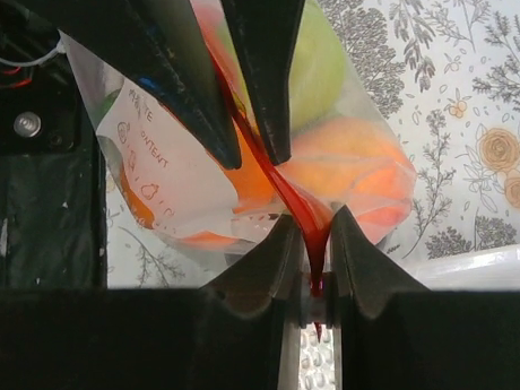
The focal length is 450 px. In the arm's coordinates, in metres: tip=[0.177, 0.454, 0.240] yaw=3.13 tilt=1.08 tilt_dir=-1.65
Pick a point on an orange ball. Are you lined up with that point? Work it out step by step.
Orange ball: at (352, 170)
Where the gripper would land if it went straight down: (290, 236)
Error right in the image ≈ 0.016 m
Error up in the image ≈ 0.020 m
Image right, in the arm's axes = (cos(yaw), sin(yaw)) = (cos(3.13), sin(3.13)) = (-1.000, 0.012)
Image up, in the arm's axes = (-sin(yaw), cos(yaw)) = (-0.012, -1.000)
Move = error right · image right + error up · image up = 0.016 · (-1.000, 0.012) + 0.020 · (-0.012, -1.000) = (-0.016, -0.020) m
New position = tip + move = (0.177, 0.454) + (-0.016, -0.020) = (0.161, 0.434) m
Distance to move = √((-0.016)² + (-0.020)²) = 0.026 m
Lined up (within 0.02 m)? 0.026 ≥ 0.02, so no
